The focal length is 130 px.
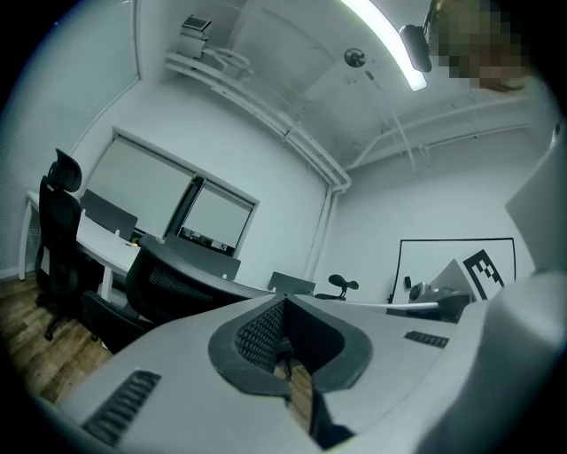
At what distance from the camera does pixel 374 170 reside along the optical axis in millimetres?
2049

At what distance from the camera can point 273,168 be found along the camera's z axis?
68.94 inches

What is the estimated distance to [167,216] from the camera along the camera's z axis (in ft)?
3.853

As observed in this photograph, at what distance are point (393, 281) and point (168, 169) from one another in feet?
9.443

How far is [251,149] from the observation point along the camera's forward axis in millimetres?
1584

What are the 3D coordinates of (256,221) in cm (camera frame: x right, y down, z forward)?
(-32.0, -8.6, 157.9)

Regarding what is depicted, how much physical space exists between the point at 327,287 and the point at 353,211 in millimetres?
1289

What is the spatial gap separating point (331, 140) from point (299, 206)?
1.470 metres

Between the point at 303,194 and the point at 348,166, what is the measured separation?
0.958 meters

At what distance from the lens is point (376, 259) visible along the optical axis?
4.975 ft

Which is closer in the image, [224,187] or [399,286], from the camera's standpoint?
[399,286]

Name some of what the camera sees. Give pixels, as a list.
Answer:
- headrest chair (58, 231)

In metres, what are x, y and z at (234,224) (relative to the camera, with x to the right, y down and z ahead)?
(-0.611, -0.046, 1.619)

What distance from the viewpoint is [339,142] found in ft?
6.953

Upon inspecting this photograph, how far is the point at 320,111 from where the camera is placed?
1706 millimetres

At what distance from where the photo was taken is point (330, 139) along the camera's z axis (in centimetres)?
214.4

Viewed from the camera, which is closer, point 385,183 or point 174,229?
point 174,229
